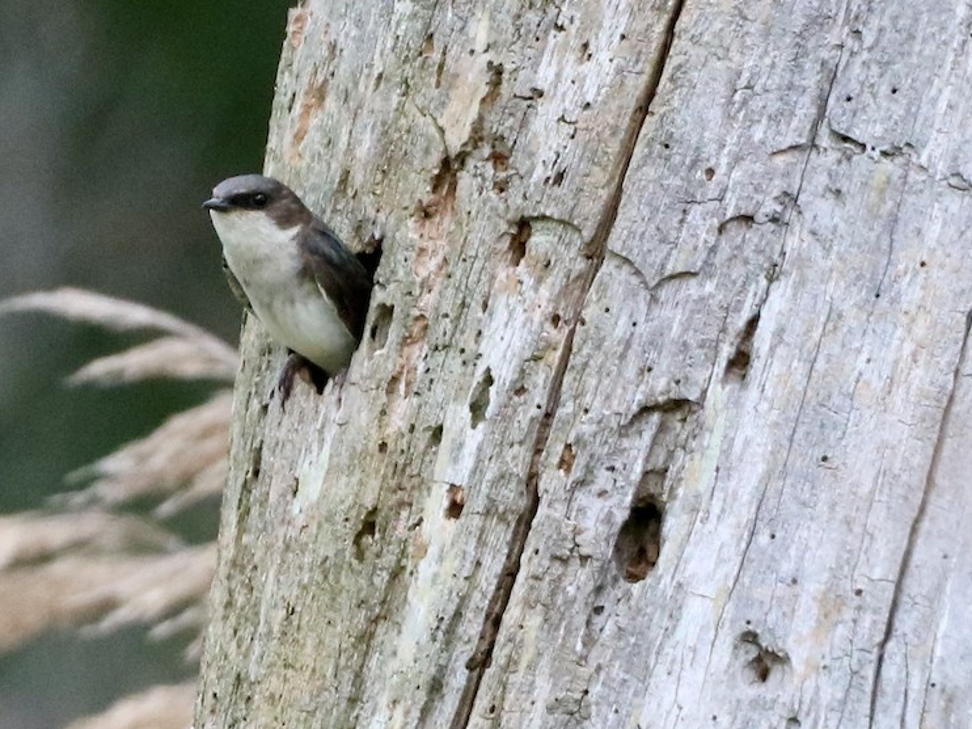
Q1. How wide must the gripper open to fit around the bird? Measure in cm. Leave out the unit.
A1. 4.3

